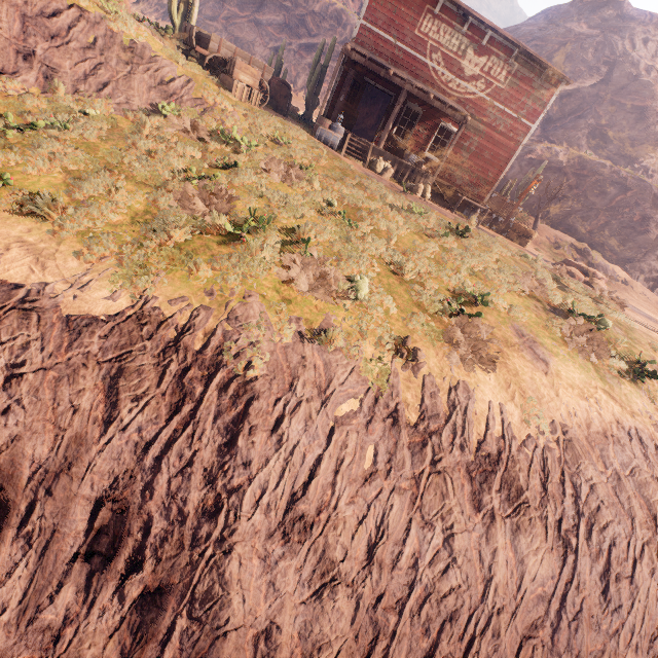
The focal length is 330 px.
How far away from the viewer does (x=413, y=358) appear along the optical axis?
241 inches

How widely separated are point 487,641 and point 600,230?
32.3 m

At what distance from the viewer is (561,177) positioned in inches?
1169

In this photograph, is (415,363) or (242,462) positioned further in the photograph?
(415,363)

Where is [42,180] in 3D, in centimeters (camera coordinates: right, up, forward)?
(-566, 294, 651)

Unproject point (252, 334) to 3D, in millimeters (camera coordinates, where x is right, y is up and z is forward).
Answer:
(-1265, -93, 5434)

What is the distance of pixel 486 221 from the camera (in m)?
19.3

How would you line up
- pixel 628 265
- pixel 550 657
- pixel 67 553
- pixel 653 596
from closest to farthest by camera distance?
pixel 67 553
pixel 550 657
pixel 653 596
pixel 628 265

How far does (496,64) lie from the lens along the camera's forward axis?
15453mm

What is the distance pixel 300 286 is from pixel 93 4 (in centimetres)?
1195

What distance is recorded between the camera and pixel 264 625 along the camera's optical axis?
4781 mm

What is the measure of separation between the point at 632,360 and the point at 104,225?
13.1m

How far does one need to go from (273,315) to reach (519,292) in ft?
24.8

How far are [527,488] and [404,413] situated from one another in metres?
2.52

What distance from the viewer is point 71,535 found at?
4.67m

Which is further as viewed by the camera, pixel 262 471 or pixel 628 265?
pixel 628 265

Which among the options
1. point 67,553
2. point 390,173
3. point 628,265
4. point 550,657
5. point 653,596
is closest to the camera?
point 67,553

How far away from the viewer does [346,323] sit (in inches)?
244

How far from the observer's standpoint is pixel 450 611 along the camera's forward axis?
5012 millimetres

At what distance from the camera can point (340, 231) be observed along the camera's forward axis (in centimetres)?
856

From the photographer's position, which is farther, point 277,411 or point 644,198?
point 644,198

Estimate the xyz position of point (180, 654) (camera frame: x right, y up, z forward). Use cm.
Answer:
(-217, -475, 480)

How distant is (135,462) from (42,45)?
38.3ft
